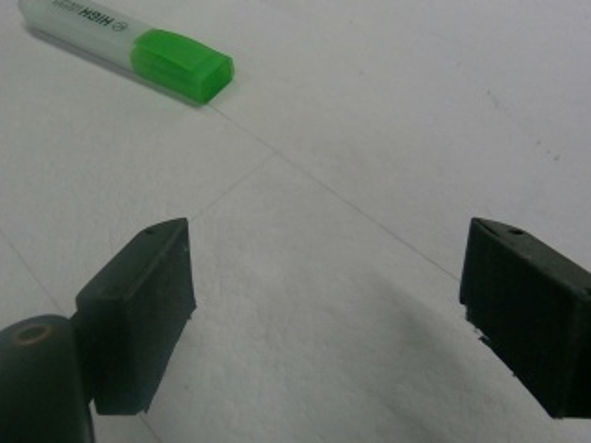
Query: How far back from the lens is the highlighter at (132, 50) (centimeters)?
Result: Relative to the camera, the highlighter at (132, 50) sits at a depth of 17.6 cm.
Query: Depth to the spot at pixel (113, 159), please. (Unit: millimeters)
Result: The spot at pixel (113, 159) appears at a camera distance of 160 mm.
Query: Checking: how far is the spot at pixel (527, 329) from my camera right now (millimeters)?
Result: In this image, the depth of the spot at pixel (527, 329) is roughly 78 mm.
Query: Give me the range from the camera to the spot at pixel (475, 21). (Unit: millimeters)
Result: From the viewpoint of this photo, the spot at pixel (475, 21) is 207 mm away.
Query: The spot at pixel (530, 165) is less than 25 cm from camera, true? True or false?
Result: true
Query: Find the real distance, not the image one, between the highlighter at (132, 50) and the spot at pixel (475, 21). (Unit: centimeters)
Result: As the crow flies, the highlighter at (132, 50) to the spot at pixel (475, 21) is 17.1 cm.
